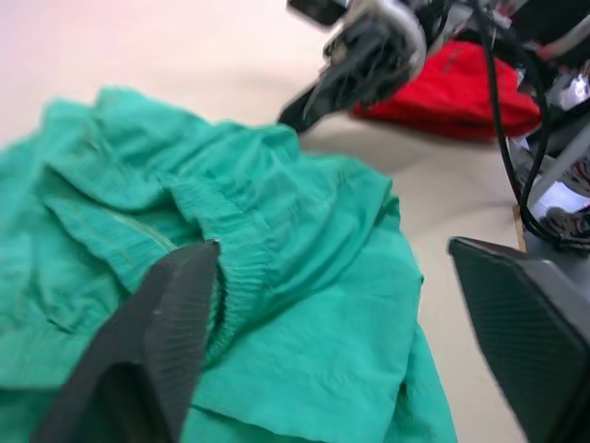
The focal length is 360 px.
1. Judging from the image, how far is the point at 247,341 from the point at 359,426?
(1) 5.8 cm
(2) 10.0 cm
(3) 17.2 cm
(1) 5.8 cm
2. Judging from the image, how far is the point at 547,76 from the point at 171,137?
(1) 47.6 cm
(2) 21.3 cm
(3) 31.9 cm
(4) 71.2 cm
(3) 31.9 cm
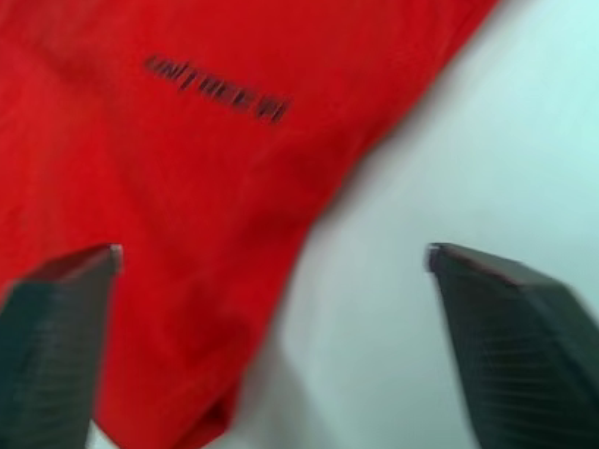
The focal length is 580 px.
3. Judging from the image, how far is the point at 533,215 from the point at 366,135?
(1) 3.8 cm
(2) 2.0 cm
(1) 3.8 cm
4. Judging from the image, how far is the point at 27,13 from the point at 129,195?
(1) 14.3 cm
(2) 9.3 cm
(1) 14.3 cm
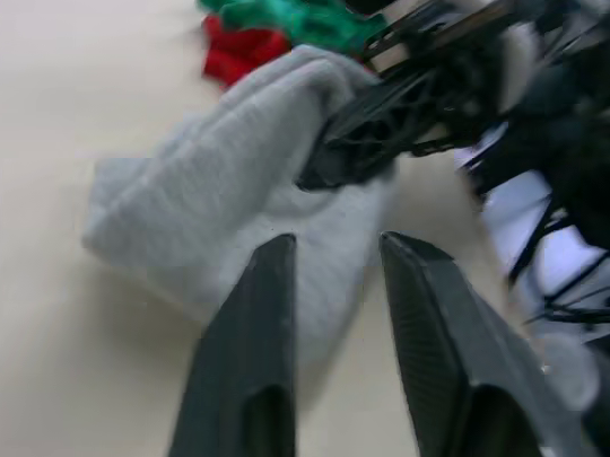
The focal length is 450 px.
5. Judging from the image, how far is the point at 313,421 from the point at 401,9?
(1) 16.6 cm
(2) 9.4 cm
(1) 16.6 cm
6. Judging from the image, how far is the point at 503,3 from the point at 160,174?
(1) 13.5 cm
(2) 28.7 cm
(1) 13.5 cm
